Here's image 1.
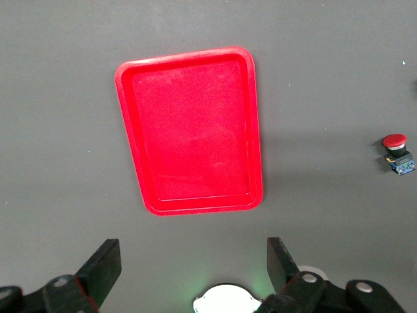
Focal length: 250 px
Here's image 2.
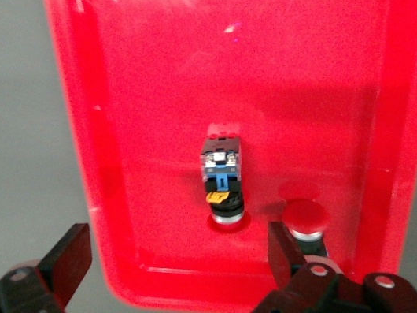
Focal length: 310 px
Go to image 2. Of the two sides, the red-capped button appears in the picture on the right.
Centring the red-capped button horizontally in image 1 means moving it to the left.
